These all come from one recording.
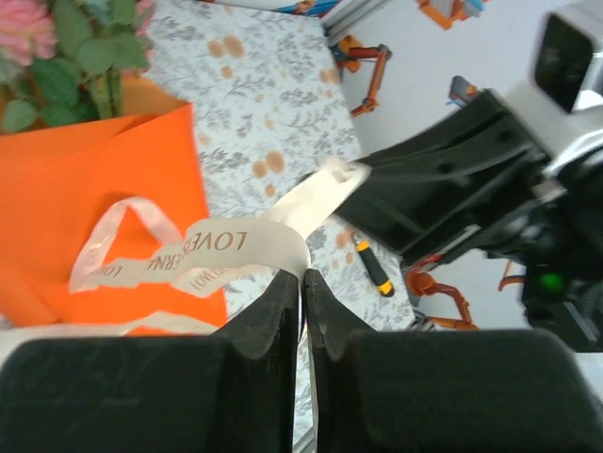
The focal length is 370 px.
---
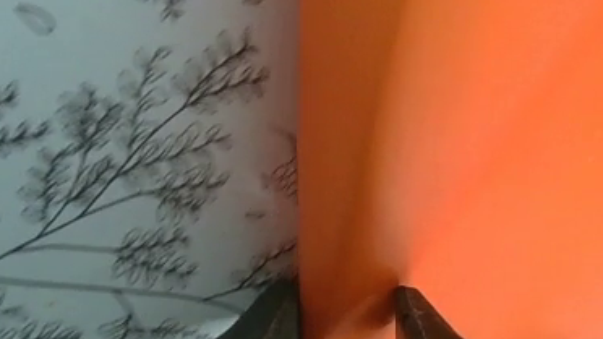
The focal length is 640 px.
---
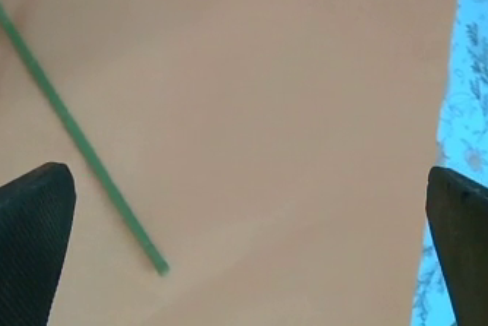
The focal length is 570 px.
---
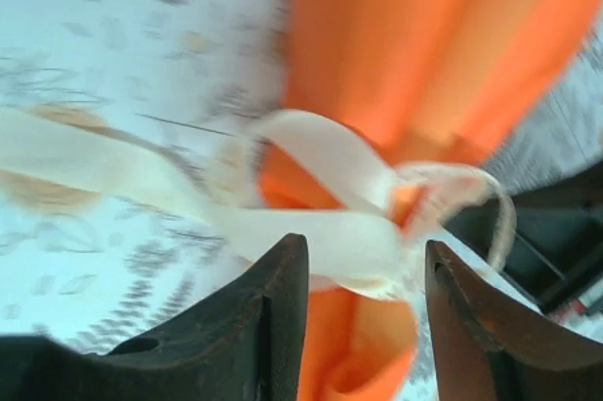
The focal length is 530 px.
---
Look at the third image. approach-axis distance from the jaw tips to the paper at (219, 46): 5.9 in
